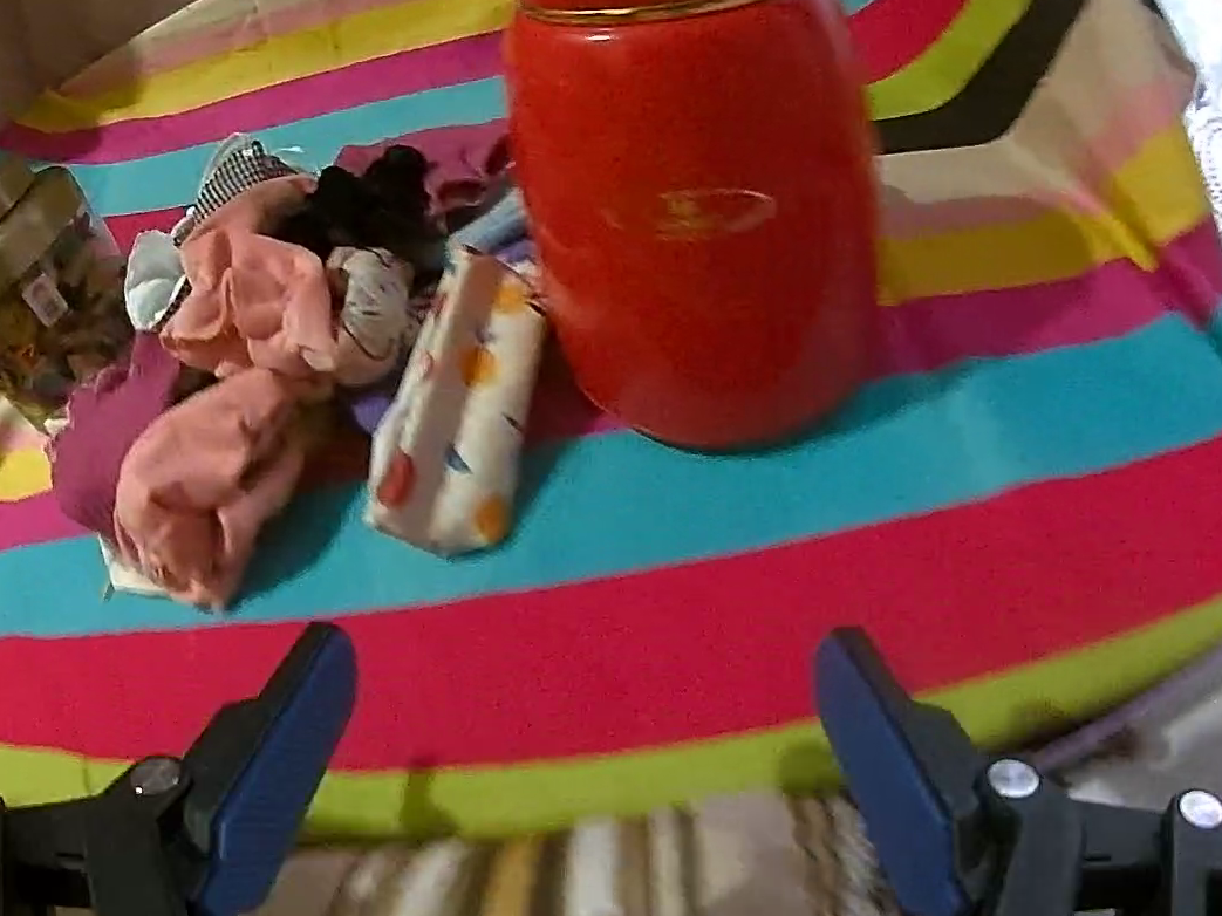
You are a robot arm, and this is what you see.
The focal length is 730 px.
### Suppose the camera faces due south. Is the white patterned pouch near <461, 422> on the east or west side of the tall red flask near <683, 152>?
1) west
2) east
2) east

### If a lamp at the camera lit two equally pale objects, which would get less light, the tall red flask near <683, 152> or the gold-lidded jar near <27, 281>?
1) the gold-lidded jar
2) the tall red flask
1) the gold-lidded jar

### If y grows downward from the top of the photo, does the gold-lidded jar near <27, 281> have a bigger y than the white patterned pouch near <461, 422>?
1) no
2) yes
1) no

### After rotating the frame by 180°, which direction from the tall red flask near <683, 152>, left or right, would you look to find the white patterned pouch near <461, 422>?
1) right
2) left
1) right

